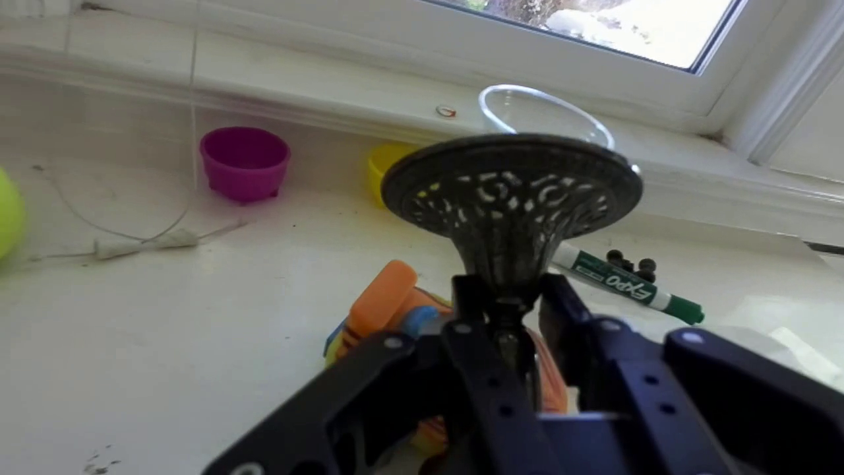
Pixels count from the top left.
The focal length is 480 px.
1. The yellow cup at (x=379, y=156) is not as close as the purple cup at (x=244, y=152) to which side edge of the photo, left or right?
Left.
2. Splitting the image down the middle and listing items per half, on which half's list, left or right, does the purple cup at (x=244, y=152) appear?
Left.
